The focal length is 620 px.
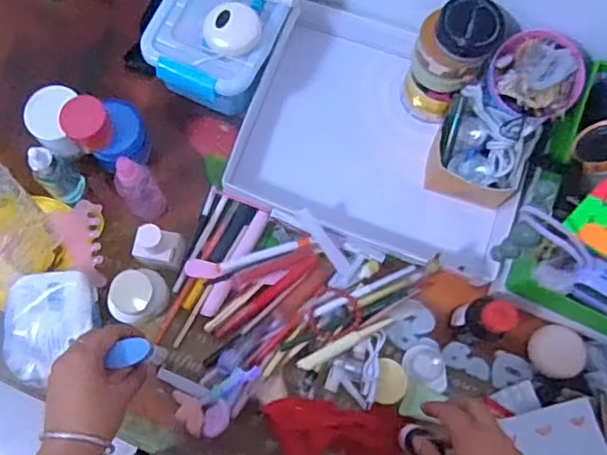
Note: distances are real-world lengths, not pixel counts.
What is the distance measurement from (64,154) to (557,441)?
580mm

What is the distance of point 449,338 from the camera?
682 millimetres

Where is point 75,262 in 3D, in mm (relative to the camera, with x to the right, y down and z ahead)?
(-248, 38, 653)

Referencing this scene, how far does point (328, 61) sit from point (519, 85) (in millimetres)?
223

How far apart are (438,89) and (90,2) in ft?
1.462

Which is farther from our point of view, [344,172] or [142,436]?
[344,172]

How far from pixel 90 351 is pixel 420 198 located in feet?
1.287

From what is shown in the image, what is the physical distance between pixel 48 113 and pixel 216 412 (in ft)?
1.190

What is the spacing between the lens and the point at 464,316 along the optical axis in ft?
2.080

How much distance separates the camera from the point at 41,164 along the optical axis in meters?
0.586

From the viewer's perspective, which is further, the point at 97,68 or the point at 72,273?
the point at 97,68

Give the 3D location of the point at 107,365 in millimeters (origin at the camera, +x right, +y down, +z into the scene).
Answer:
(-173, 123, 538)

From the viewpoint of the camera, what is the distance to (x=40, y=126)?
64.0cm

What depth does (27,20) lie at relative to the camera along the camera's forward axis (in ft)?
2.429

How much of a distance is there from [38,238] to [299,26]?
383mm

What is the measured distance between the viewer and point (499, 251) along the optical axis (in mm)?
615

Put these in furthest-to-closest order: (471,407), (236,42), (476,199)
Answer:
(476,199)
(236,42)
(471,407)

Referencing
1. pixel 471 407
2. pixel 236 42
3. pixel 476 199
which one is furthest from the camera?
pixel 476 199

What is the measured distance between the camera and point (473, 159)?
660 millimetres

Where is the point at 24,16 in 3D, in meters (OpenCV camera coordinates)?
(-0.353, -0.268, 0.740)

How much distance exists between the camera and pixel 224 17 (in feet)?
2.010

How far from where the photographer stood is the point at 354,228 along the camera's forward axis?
0.658 m

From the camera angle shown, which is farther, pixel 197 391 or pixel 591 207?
pixel 197 391
